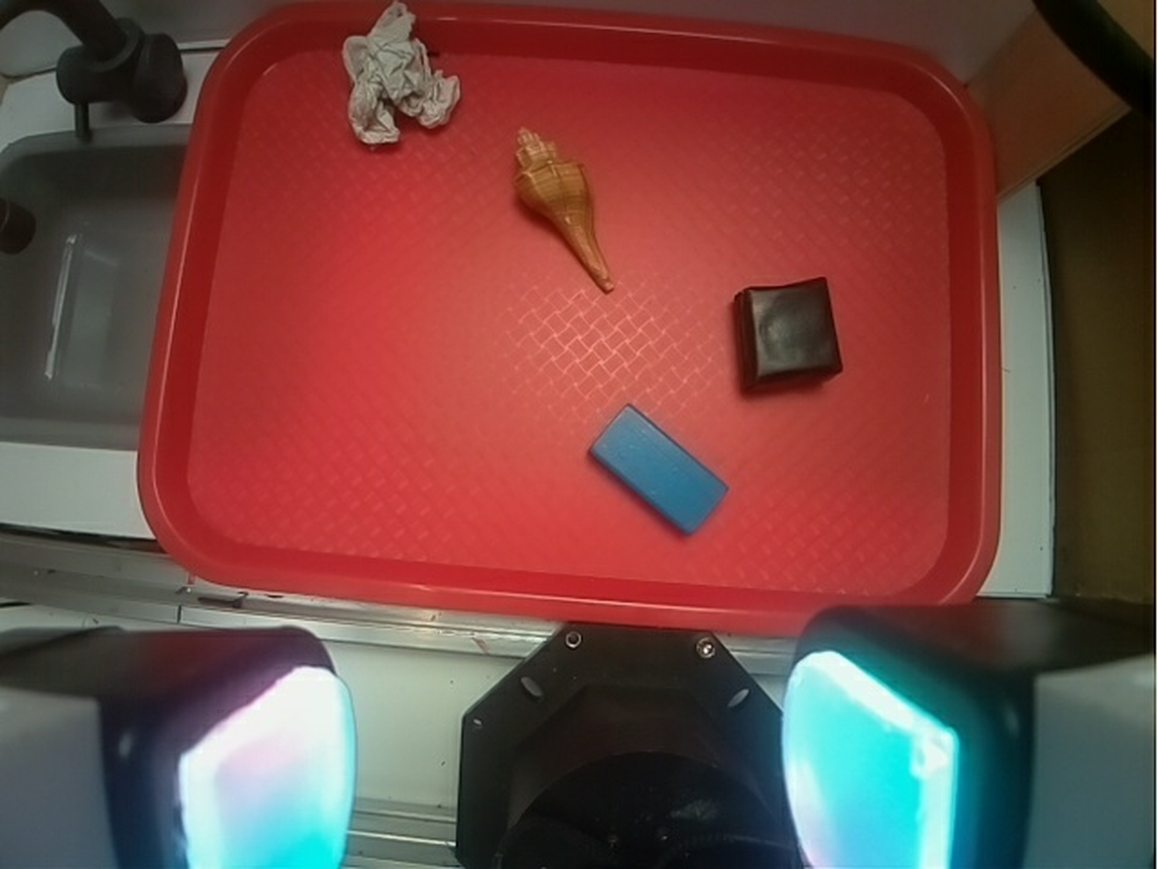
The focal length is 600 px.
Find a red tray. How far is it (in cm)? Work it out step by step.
Position in the image: (543, 524)
Edge pixels: (167, 280), (998, 352)
Size in the image = sqrt((998 - 167)^2 + (352 - 280)^2) = 834 px
Real size: about 41.8 cm
Distance from the camera = focal length * real size / size in the image = 600 * 41.8 / 834 = 30.1 cm
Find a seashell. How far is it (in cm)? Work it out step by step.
Position in the image: (563, 201)
Edge pixels: (549, 225), (589, 188)
Size in the image = sqrt((589 - 549)^2 + (225 - 188)^2) = 54 px
Real size: about 2.6 cm
Distance from the camera = focal length * real size / size in the image = 600 * 2.6 / 54 = 28.9 cm
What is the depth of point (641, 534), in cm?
29.1
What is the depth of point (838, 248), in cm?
30.3
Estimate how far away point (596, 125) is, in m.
0.309
